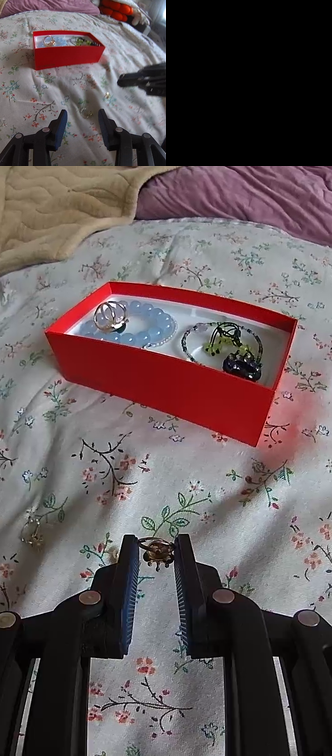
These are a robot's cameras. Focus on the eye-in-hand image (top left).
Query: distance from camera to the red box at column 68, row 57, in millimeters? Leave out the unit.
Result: 211
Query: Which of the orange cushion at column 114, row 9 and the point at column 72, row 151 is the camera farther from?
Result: orange cushion at column 114, row 9
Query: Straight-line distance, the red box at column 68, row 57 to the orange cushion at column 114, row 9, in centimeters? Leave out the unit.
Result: 93.0
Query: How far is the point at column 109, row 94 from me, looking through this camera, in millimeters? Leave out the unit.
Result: 211
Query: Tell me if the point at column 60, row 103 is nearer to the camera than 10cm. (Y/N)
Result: N
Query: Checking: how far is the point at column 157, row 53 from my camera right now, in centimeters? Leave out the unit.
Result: 43.1
